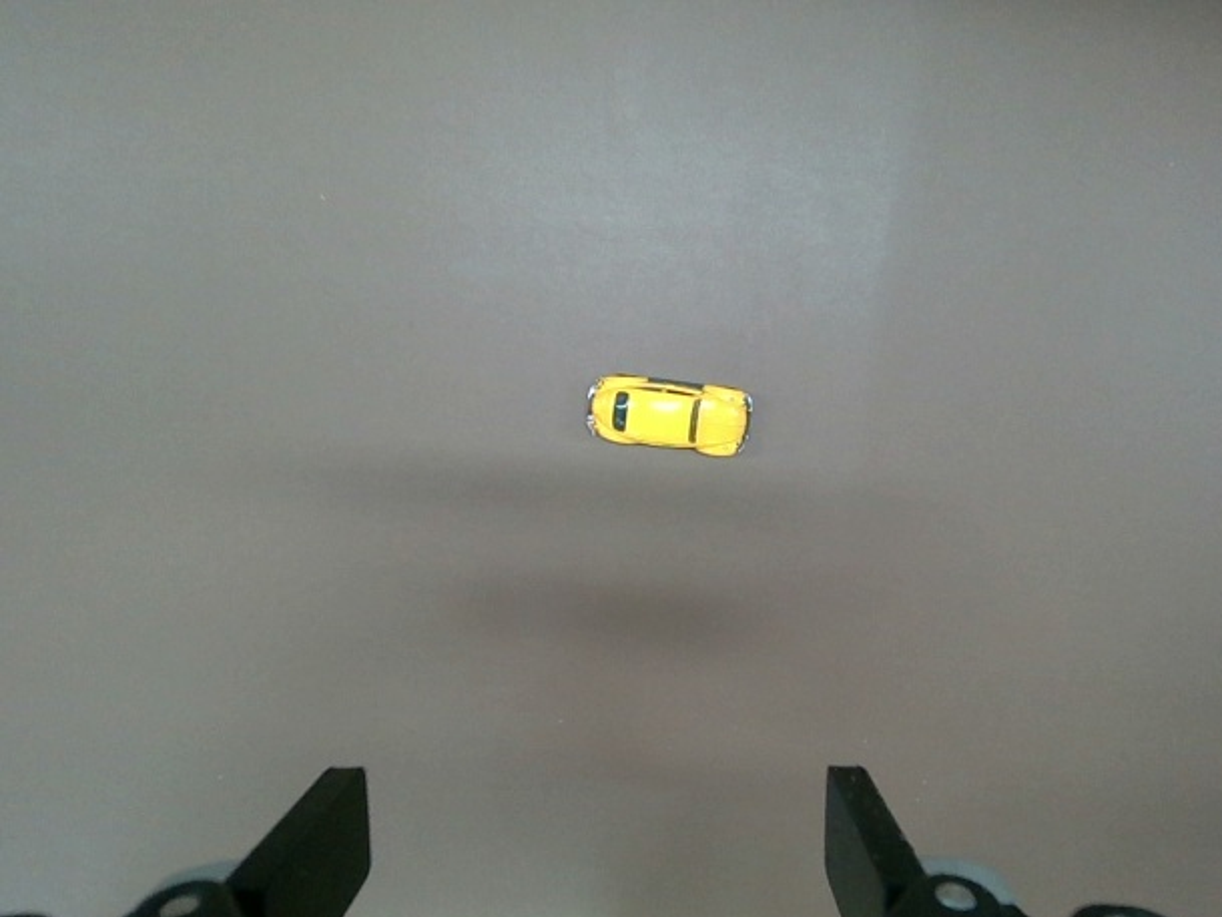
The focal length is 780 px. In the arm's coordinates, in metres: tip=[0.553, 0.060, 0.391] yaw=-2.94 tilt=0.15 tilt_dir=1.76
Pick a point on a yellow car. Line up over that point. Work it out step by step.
Yellow car: at (635, 410)
Going straight down, the gripper lands at: (634, 447)
Error right in the image ≈ 0.001 m
Error up in the image ≈ 0.029 m
Image right, in the arm's axes = (cos(yaw), sin(yaw)) = (cos(-2.94), sin(-2.94)) = (-0.980, -0.200)
Image up, in the arm's axes = (-sin(yaw), cos(yaw)) = (0.200, -0.980)
Move = error right × image right + error up × image up = 0.001 × (-0.980, -0.200) + 0.029 × (0.200, -0.980) = (0.005, -0.029) m
New position = tip + move = (0.553, 0.060) + (0.005, -0.029) = (0.558, 0.031) m
Distance to move = √(0.005² + (-0.029)²) = 0.029 m
Lined up already (within 0.02 m)? 0.029 ≥ 0.02, so no
